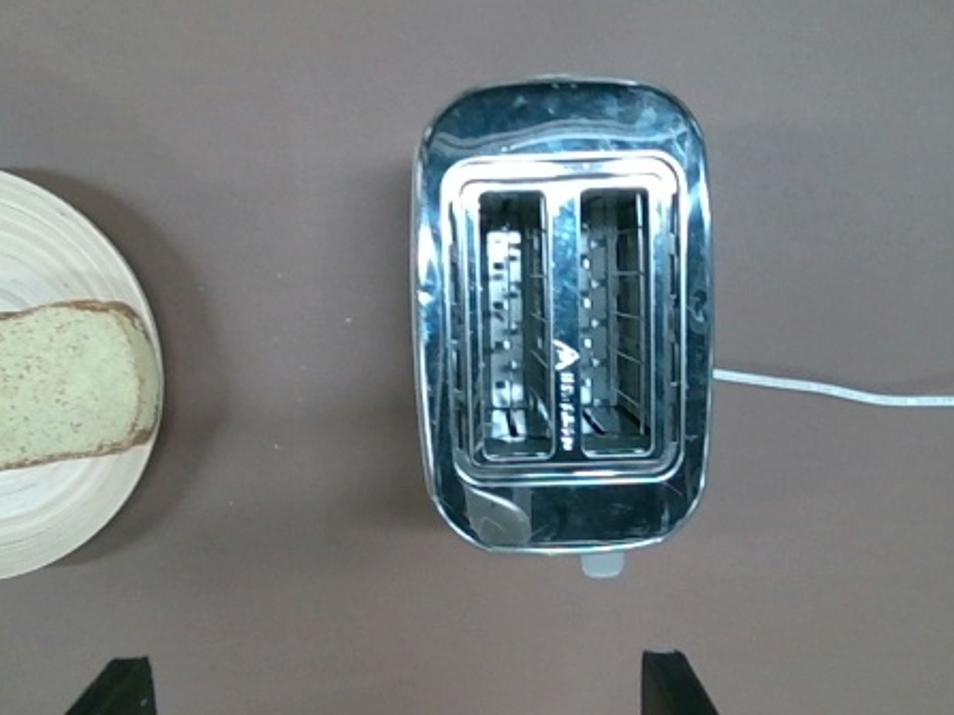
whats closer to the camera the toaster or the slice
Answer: the toaster
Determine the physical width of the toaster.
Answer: 156 mm
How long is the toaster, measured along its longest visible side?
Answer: 247 mm
